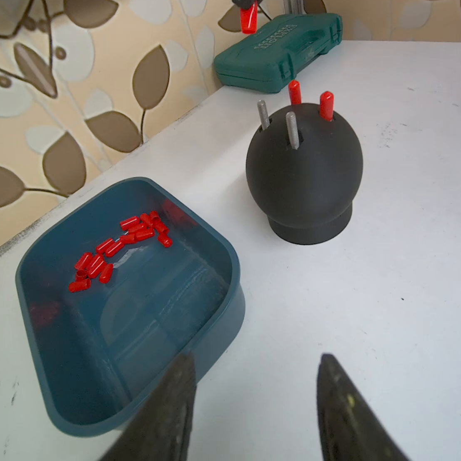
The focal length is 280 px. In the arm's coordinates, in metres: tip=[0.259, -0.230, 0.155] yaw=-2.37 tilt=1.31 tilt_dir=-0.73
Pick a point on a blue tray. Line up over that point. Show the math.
Blue tray: at (107, 334)
Going straight down, the gripper lands at: (306, 451)
Error right in the picture ≈ -0.195 m
Error up in the picture ≈ 0.096 m
Picture right, in the arm's axes = (cos(yaw), sin(yaw)) = (cos(-2.37), sin(-2.37)) = (-0.717, -0.697)
Picture up, in the arm's axes = (-sin(yaw), cos(yaw)) = (0.697, -0.717)
Move = error right * picture right + error up * picture up = -0.195 * (-0.717, -0.697) + 0.096 * (0.697, -0.717) = (0.207, 0.067) m
New position = tip + move = (0.259, -0.230) + (0.207, 0.067) = (0.466, -0.163) m
Distance to move = sqrt(0.207^2 + 0.067^2) = 0.218 m
Already lined up (within 0.02 m)? 0.218 >= 0.02, so no
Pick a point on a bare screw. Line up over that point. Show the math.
Bare screw: at (291, 114)
Going straight down, the gripper lands at: (306, 451)
Error right in the picture ≈ 0.027 m (measured parallel to the ground, though from here the point appears left of the landing spot)
Error up in the picture ≈ 0.177 m
Picture right, in the arm's axes = (cos(yaw), sin(yaw)) = (cos(-2.37), sin(-2.37)) = (-0.717, -0.697)
Picture up, in the arm's axes = (-sin(yaw), cos(yaw)) = (0.697, -0.717)
Move = error right * picture right + error up * picture up = 0.027 * (-0.717, -0.697) + 0.177 * (0.697, -0.717) = (0.104, -0.146) m
New position = tip + move = (0.259, -0.230) + (0.104, -0.146) = (0.363, -0.376) m
Distance to move = sqrt(0.104^2 + (-0.146)^2) = 0.179 m
Already lined up (within 0.02 m)? 0.179 >= 0.02, so no
